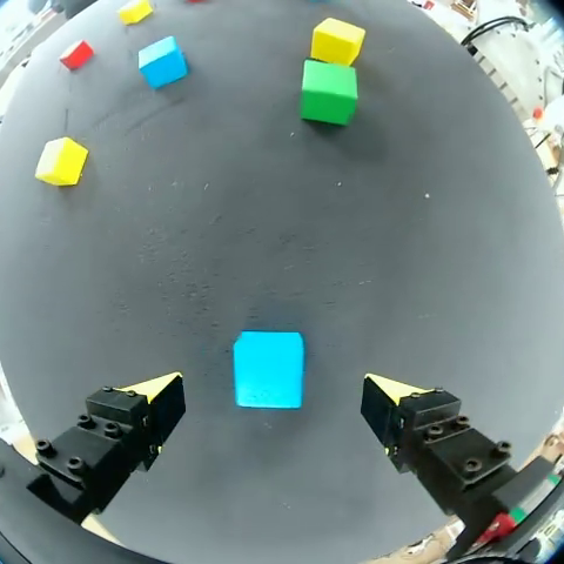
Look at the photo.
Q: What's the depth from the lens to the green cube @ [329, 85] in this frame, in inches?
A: approximately 3.9 inches
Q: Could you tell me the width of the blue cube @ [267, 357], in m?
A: approximately 0.030 meters
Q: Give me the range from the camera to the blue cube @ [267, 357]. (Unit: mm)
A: approximately 103 millimeters
